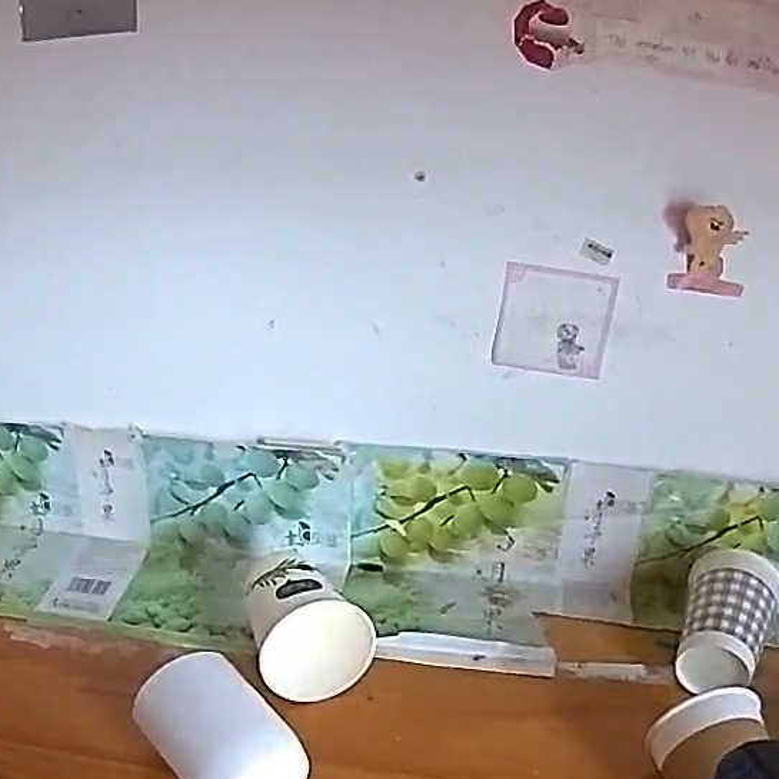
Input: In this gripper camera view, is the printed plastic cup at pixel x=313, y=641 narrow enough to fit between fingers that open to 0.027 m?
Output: nope
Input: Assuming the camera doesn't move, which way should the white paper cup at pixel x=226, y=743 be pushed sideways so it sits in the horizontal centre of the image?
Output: right
